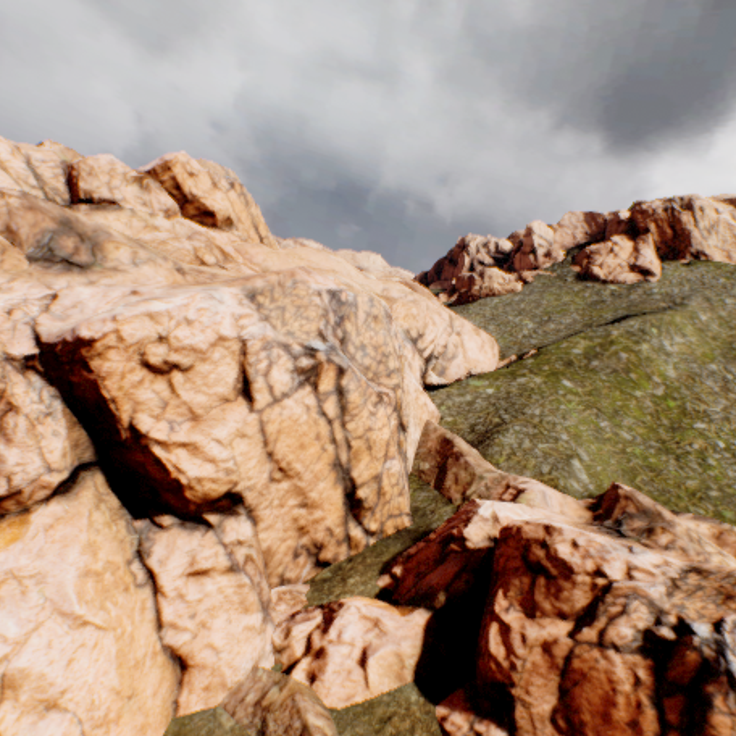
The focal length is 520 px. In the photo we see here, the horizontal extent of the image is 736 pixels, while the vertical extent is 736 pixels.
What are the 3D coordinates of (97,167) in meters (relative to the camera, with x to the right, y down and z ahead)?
(-20.47, -14.94, 42.61)

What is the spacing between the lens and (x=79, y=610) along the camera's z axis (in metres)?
17.6

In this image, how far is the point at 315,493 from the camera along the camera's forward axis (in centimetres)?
2601

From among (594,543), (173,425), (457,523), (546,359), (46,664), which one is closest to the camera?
(46,664)

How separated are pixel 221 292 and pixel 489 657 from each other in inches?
789

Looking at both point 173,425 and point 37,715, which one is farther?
point 173,425

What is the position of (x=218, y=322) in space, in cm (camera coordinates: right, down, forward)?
(-662, -189, 2392)

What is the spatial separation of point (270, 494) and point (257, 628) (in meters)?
5.86

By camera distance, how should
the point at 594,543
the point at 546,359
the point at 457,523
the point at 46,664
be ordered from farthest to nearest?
the point at 546,359, the point at 457,523, the point at 594,543, the point at 46,664

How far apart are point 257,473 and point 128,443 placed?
17.7ft

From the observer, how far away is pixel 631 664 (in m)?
15.6

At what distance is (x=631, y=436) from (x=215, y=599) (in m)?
34.9

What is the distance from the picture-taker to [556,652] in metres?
16.9

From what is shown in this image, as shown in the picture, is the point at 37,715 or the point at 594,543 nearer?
the point at 37,715

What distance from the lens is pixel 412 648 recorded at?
67.8 feet

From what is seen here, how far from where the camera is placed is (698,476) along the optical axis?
36.6m

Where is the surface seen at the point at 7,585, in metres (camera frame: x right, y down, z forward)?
(-11.96, 7.31, 17.08)

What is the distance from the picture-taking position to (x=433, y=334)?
153 ft

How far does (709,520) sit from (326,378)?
75.7 feet

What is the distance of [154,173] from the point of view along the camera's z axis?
45.6 metres

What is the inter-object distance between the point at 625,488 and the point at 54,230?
117ft

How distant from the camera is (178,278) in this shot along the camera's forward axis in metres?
30.9

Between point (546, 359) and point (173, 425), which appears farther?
point (546, 359)
